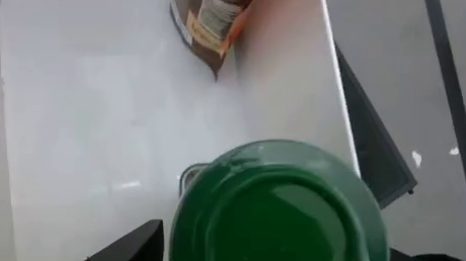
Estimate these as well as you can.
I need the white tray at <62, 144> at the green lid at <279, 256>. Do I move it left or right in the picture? Right
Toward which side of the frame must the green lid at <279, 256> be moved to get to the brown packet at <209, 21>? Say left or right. Left
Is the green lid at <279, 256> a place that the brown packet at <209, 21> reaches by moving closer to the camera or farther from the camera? Closer
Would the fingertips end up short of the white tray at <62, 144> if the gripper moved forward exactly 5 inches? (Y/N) N
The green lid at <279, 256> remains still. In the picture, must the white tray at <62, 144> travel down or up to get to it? Down
